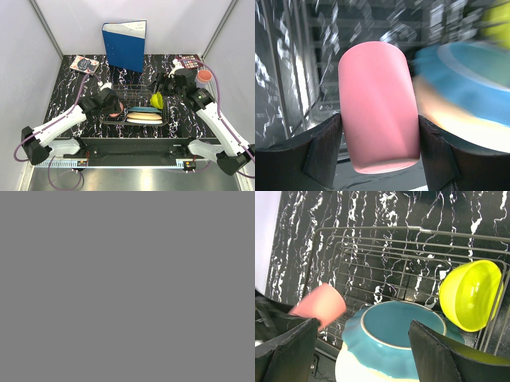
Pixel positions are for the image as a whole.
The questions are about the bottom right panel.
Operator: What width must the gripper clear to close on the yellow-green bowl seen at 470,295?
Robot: It measures about 9.4 centimeters.
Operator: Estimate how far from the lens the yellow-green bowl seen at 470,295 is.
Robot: Around 31.1 centimeters.
